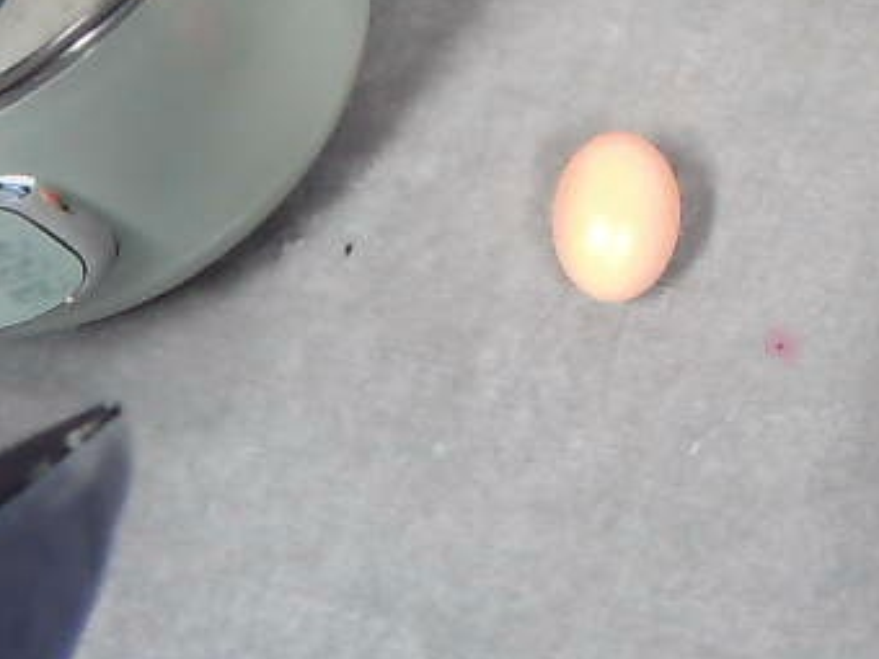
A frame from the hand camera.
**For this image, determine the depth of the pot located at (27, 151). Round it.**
about 13 in

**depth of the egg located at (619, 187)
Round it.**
about 15 in

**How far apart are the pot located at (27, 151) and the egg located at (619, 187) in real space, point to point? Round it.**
about 7 in

